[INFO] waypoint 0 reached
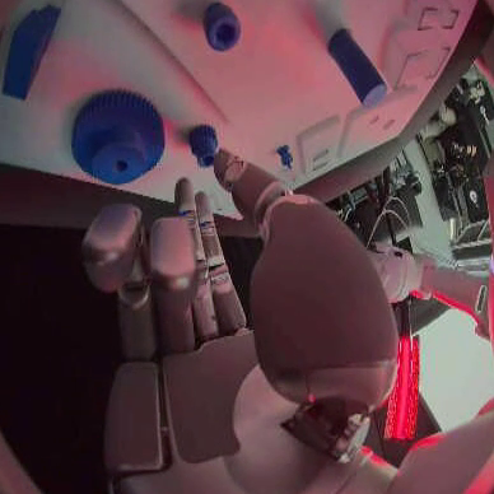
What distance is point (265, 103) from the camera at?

113 millimeters.

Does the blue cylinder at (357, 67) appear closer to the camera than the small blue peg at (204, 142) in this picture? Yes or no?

Yes.

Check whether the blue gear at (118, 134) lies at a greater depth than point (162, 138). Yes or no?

No.

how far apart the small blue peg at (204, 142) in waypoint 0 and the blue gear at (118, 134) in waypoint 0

59 millimeters.

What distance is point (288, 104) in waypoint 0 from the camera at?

121 millimeters.

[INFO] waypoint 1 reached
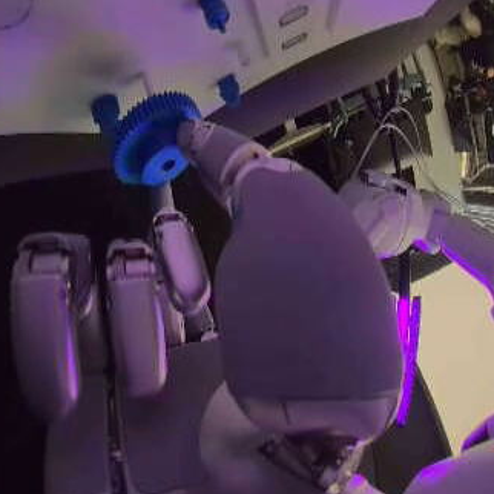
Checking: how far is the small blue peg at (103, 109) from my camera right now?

111 millimeters.

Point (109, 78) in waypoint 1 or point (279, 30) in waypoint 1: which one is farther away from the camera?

Point (279, 30) in waypoint 1.

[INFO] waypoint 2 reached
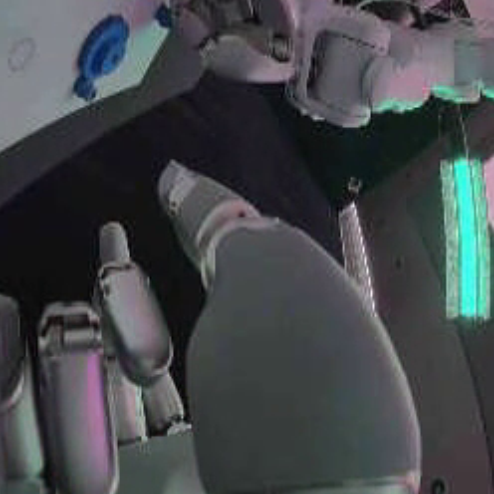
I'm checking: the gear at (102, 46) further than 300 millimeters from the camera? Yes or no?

No.

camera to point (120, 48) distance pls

224 millimeters.

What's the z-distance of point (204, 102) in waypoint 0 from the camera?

95 millimeters.

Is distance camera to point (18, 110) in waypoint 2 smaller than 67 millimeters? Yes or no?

No.

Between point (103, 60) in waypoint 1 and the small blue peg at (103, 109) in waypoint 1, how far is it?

37 millimeters.

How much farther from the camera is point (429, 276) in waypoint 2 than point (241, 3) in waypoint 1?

1588 millimeters.

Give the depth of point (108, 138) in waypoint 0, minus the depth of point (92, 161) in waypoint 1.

-142 millimeters.

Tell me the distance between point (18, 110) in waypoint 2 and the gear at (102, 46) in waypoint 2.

91 millimeters.

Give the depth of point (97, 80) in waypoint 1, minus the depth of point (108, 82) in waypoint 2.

-195 millimeters.

